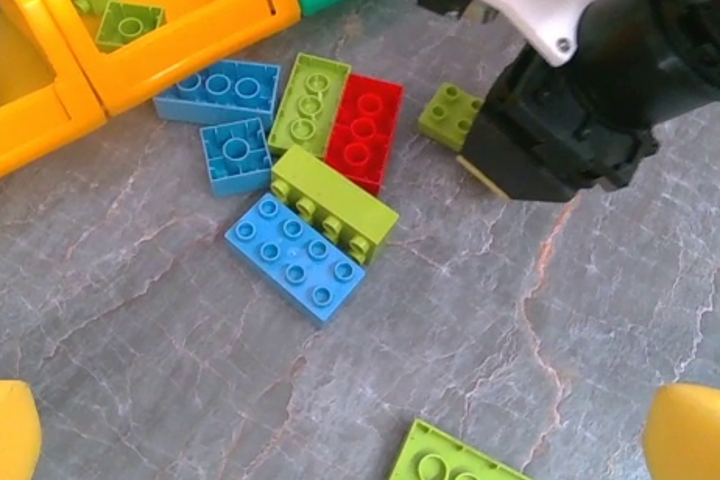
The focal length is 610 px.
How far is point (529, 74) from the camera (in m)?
0.243
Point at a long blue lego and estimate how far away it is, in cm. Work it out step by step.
Pixel: (296, 259)
Edge pixels: (246, 215), (344, 301)
Size in the image = sqrt((344 - 246)^2 + (301 - 215)^2) = 130 px
Physical size ≈ 6.3 cm
Depth = focal length * physical size / size in the image = 610 * 6.3 / 130 = 29.6 cm
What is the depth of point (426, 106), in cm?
35.9
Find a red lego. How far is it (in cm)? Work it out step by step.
Pixel: (362, 136)
Edge pixels: (334, 126), (391, 141)
Size in the image = sqrt((391 - 334)^2 + (141 - 126)^2) = 59 px
Physical size ≈ 3.1 cm
Depth = focal length * physical size / size in the image = 610 * 3.1 / 59 = 32.1 cm
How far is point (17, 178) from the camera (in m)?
0.320
